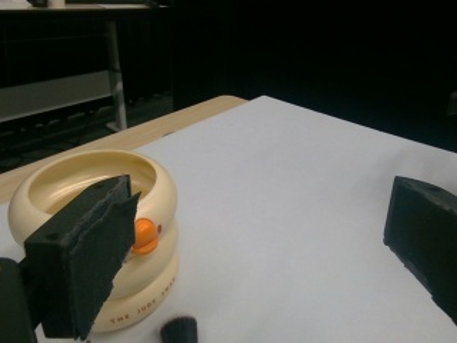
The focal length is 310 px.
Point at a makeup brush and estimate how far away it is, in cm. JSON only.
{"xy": [179, 330], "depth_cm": 20.7}
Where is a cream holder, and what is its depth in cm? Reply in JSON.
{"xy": [46, 190], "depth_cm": 21.9}
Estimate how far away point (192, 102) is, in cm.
160.9
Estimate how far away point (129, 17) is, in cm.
118.1
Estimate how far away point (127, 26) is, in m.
2.12
